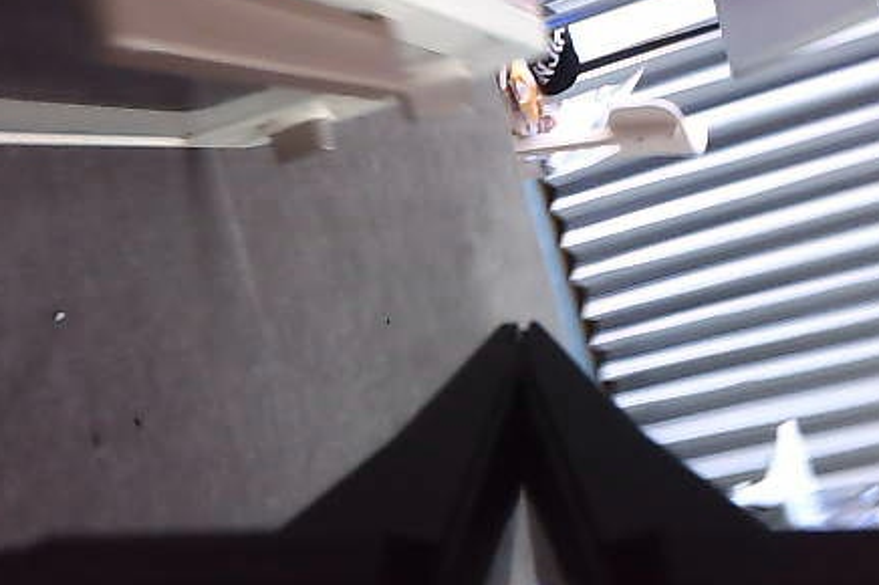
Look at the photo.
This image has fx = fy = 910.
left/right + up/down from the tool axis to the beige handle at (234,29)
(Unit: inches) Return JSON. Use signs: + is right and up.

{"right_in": -2.8, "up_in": 1.0}

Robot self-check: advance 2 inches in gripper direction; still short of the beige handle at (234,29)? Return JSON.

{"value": true}

